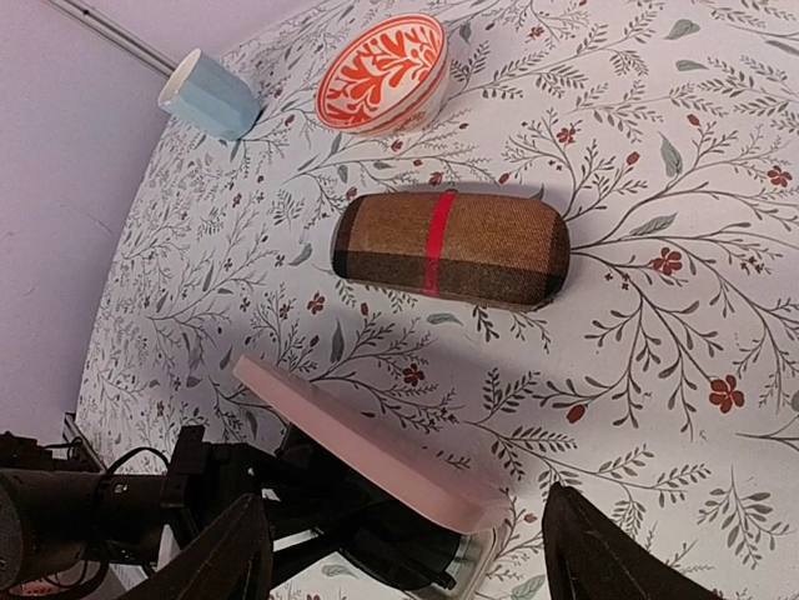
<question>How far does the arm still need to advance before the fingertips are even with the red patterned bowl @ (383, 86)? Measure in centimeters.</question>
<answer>Around 31.2 cm to go.</answer>
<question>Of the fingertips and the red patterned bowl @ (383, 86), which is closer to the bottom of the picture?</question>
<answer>The fingertips are closer to the bottom edge than the red patterned bowl @ (383, 86).</answer>
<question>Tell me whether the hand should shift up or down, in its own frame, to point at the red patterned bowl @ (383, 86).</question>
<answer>It's up.</answer>
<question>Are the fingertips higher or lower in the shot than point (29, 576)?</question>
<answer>In the shot, the fingertips appear higher than point (29, 576).</answer>
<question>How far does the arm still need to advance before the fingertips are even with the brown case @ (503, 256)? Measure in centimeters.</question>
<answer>Around 13.7 cm to go.</answer>
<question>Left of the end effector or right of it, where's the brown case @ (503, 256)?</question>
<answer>Right, that's it.</answer>
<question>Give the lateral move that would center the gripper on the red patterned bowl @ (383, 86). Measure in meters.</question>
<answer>Maybe 0.015 m left.</answer>
